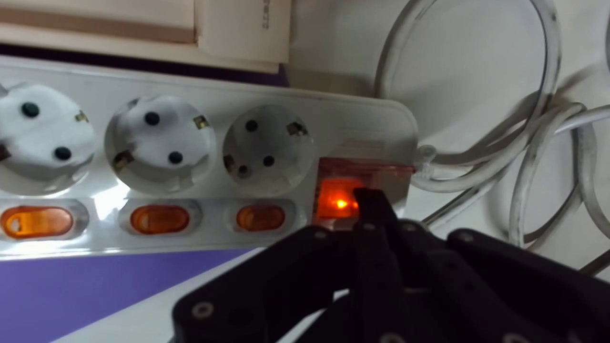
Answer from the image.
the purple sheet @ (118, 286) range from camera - 7.2 in
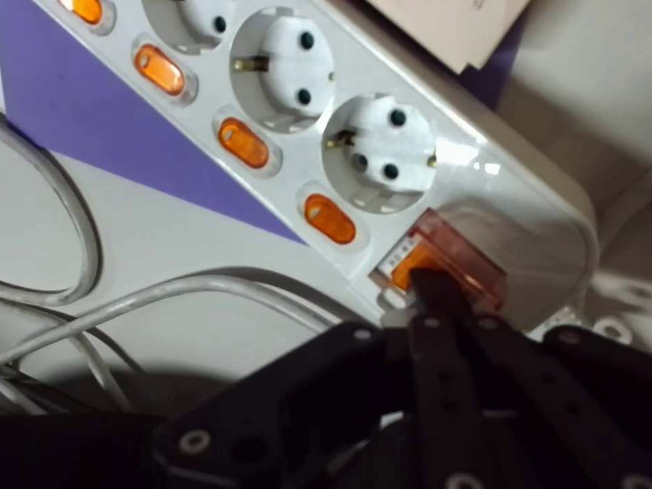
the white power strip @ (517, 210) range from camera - 5.7 in
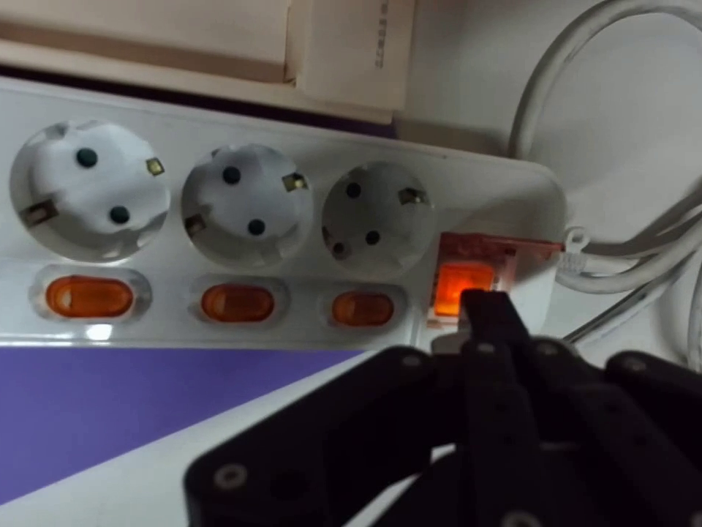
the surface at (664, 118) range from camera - 9.9 in
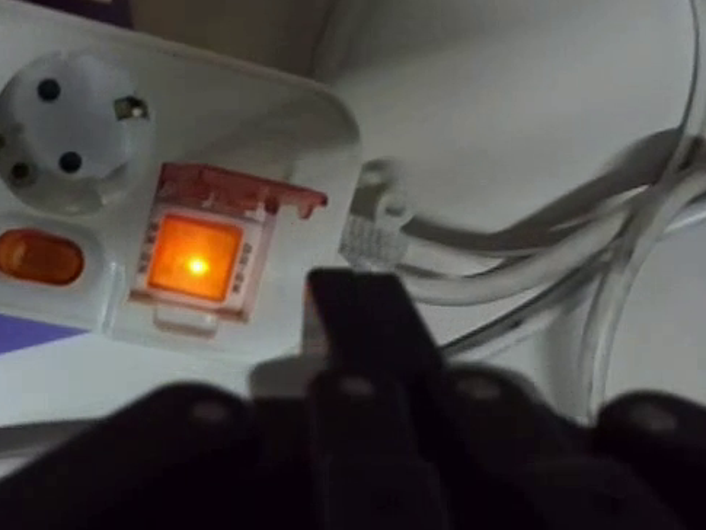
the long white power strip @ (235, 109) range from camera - 10.1 in
